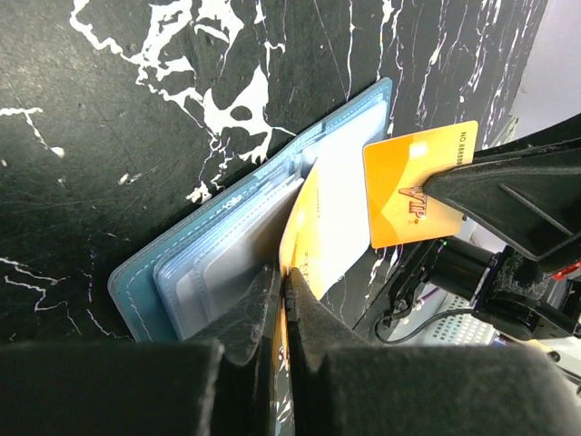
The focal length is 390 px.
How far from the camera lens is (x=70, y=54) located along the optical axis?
0.077 metres

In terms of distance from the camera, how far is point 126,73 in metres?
0.088

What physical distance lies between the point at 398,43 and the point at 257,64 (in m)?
0.101

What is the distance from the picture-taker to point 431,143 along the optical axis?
0.190 m

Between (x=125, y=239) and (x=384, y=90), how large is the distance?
14.5 centimetres

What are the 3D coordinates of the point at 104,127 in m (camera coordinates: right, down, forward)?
(-0.042, -0.021, 0.089)

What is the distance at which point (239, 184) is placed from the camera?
13.3cm

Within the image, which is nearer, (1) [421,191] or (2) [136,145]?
(2) [136,145]

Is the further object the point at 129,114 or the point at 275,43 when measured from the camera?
the point at 275,43

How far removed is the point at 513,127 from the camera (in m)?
0.605

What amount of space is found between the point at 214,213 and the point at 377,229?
0.130 m

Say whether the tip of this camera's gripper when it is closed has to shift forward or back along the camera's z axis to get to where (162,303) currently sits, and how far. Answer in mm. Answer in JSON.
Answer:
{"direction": "back", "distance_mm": 29}

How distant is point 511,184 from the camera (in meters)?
0.200

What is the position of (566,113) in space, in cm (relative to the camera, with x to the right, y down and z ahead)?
(38.6, -14.6, 54.7)

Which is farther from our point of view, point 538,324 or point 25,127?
point 538,324

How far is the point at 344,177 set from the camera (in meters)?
0.190

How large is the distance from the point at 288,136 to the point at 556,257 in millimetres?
166

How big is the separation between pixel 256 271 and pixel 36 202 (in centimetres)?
8.4

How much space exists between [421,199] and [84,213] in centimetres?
17.3

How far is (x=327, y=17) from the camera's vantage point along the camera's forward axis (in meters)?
0.139

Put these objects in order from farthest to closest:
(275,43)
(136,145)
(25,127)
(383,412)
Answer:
(275,43)
(136,145)
(25,127)
(383,412)

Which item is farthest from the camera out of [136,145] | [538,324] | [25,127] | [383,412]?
[538,324]

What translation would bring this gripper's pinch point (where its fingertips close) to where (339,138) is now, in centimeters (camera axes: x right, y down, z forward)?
(2.5, -5.4, 2.5)

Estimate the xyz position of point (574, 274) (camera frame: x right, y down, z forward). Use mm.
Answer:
(154, 31, 211)

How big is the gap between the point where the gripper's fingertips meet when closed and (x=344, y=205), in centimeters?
6.5

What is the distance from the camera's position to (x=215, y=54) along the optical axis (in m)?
0.106

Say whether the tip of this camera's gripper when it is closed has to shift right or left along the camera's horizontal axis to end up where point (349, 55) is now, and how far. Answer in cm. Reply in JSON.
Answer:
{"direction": "right", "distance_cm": 2.8}
